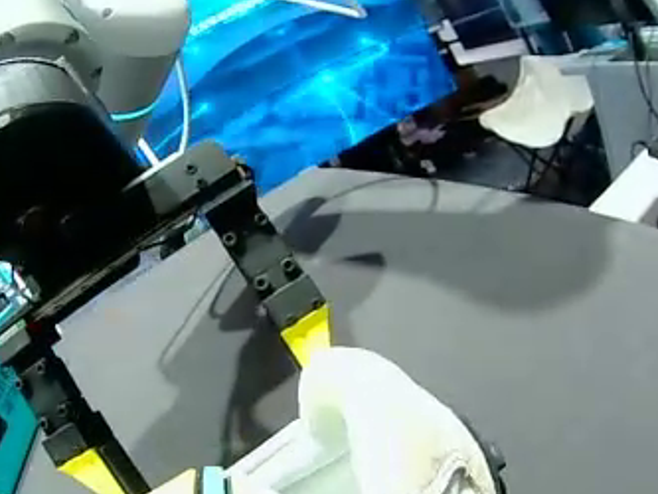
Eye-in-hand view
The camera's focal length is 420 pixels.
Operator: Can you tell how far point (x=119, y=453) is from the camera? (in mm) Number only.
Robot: 140
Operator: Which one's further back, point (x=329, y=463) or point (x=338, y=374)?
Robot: point (x=329, y=463)
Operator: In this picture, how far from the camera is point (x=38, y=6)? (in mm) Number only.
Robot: 143
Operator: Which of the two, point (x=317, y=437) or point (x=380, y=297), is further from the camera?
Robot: point (x=380, y=297)
